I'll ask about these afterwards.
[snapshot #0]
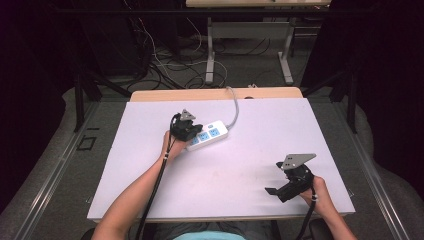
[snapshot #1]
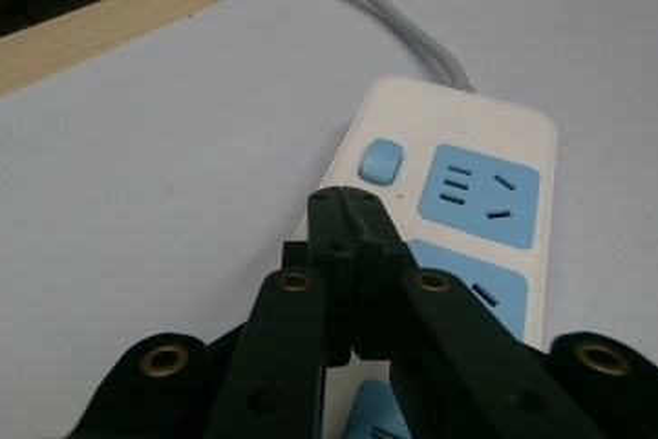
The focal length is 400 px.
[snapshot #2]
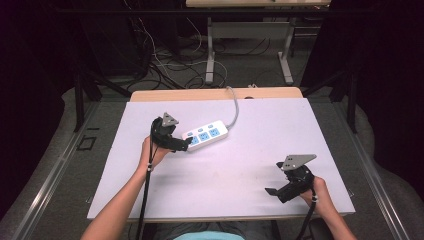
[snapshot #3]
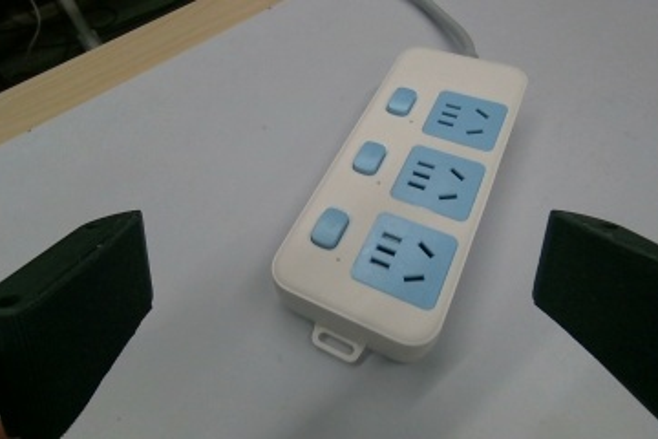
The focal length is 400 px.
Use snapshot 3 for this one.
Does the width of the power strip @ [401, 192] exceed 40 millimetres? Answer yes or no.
yes
